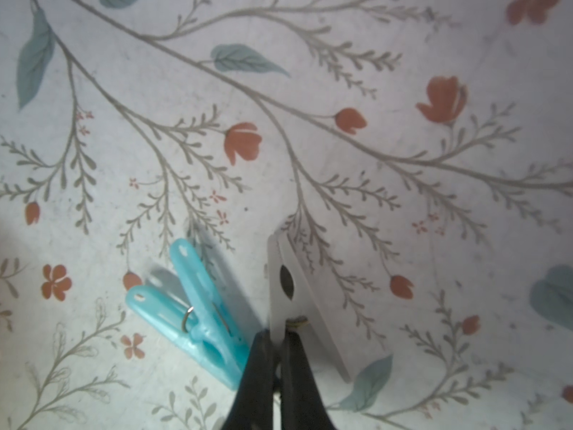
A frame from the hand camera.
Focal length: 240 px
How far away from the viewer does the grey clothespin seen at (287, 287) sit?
9.6 centimeters
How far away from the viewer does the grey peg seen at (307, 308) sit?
9.7 centimeters
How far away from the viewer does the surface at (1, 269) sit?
10.8 centimeters
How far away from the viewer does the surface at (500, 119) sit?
8.7 centimeters
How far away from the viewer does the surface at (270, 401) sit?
6.7 centimeters
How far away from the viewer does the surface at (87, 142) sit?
10.0 centimeters
